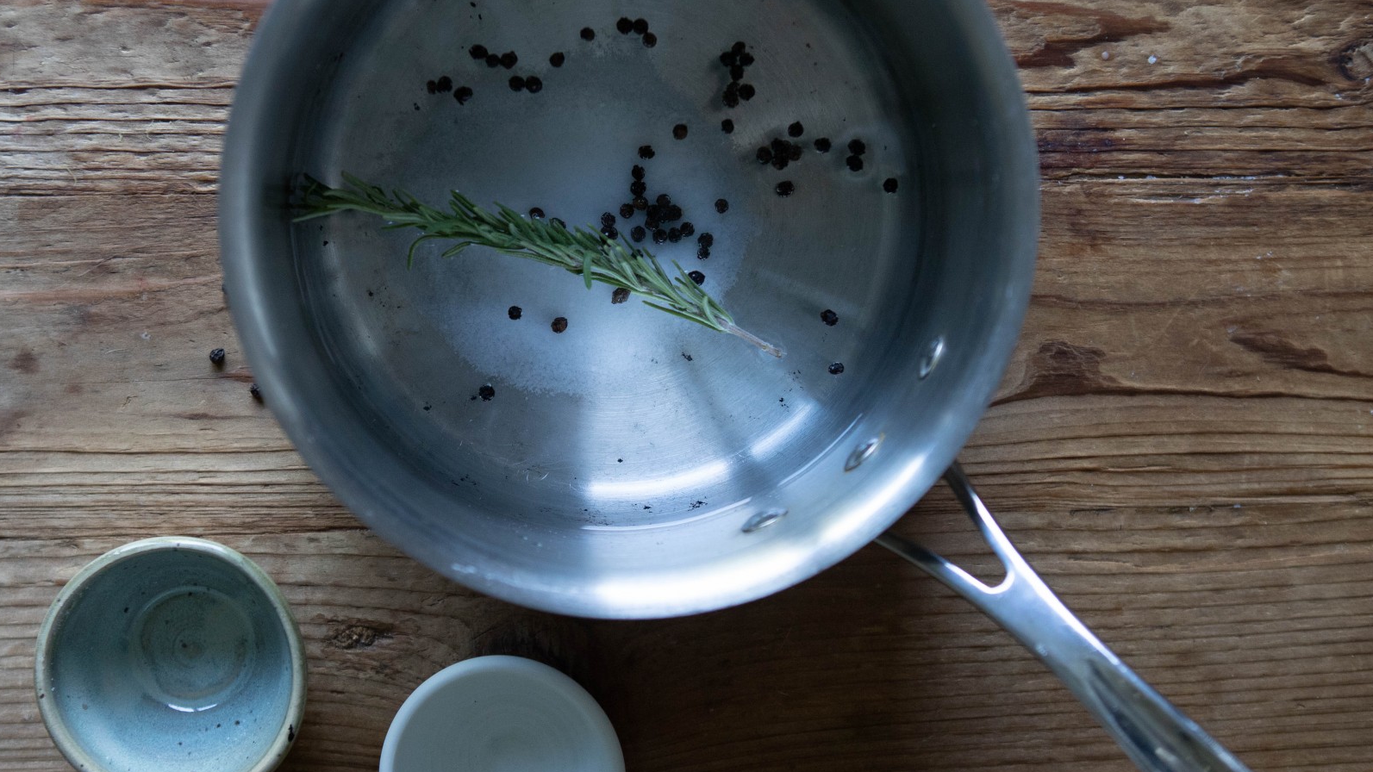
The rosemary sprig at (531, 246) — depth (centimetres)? 37.2 centimetres
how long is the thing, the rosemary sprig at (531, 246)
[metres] 0.131 metres
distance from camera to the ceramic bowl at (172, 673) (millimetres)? 397 millimetres
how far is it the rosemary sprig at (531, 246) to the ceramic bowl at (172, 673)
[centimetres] 15.6 centimetres
